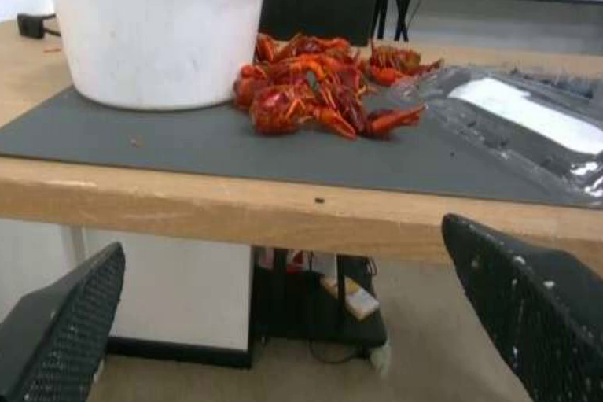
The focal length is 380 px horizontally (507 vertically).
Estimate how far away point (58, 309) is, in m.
0.081
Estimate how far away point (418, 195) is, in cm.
25.0
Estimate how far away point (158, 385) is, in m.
1.127
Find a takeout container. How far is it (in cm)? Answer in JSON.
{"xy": [159, 36], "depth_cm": 32.3}
